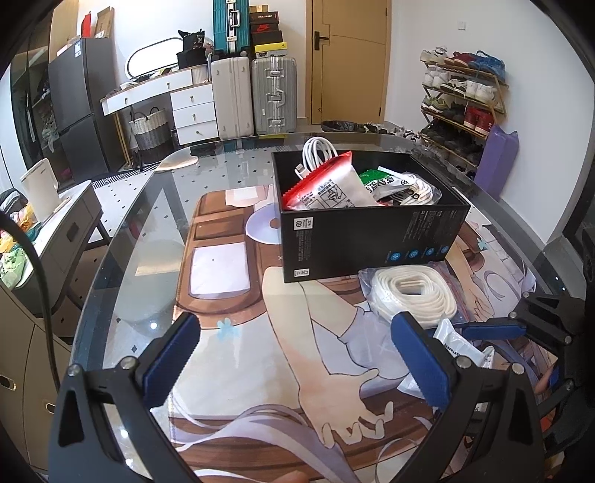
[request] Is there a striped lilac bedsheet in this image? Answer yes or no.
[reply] No
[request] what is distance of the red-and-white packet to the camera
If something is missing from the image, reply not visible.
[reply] 14.7cm
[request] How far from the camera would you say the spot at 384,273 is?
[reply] 18.1cm
